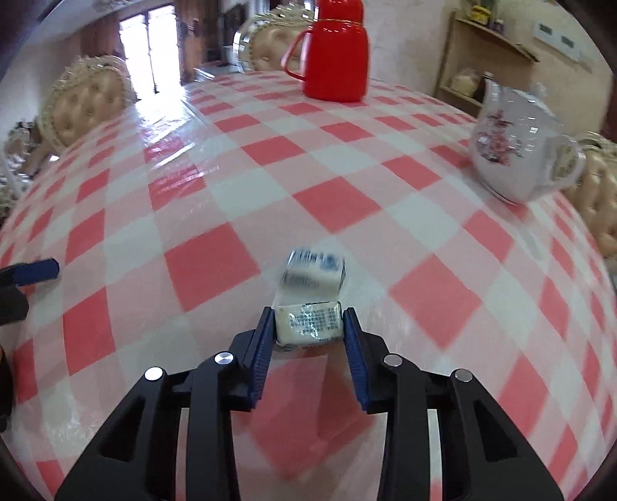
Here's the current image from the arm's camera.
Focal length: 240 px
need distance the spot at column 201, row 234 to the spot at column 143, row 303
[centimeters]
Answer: approx. 6.7 centimetres
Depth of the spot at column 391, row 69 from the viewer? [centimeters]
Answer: approx. 82.4 centimetres
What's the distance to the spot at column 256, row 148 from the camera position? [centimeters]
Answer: approx. 24.5 centimetres
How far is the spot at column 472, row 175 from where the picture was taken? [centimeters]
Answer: approx. 25.3 centimetres
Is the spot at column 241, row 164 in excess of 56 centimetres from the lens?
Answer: no
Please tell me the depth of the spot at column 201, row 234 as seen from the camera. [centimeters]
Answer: approx. 16.4 centimetres
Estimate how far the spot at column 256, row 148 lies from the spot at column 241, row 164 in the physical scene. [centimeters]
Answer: approx. 3.7 centimetres
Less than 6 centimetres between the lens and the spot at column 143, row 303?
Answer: no
